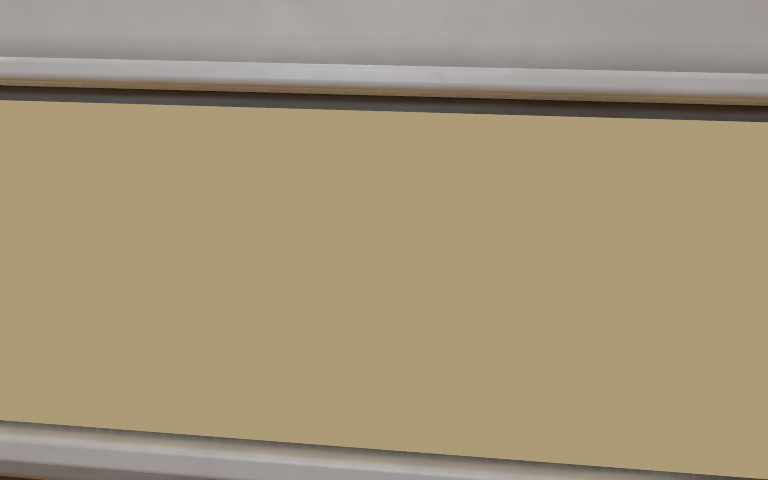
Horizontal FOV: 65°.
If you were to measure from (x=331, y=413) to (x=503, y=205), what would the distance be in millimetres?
357

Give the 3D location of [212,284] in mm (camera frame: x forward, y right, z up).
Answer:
(805, -230, -60)

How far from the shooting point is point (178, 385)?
82.1 centimetres

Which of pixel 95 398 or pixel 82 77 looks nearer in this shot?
pixel 82 77

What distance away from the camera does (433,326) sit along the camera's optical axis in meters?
0.78

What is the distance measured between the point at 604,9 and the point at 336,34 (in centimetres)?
33.6

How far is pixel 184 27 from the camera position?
31.17 inches

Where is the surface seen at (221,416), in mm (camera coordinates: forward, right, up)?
(819, -221, -240)

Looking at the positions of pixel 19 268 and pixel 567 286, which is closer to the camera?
pixel 567 286

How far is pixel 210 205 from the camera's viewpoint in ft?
2.62

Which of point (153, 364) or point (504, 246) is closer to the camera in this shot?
point (504, 246)

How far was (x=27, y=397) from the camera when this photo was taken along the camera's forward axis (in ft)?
2.76

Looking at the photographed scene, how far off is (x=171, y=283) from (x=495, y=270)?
1.416ft

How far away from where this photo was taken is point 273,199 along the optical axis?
0.79 metres

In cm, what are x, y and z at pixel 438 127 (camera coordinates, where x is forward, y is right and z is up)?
(76.3, 6.9, 14.3)

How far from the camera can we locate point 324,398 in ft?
2.64

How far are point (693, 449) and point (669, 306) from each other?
0.614 ft

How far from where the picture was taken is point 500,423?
785mm

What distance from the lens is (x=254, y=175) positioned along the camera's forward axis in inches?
31.05

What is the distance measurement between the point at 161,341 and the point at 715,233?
2.399 feet

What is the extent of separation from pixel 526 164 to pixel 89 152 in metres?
0.58
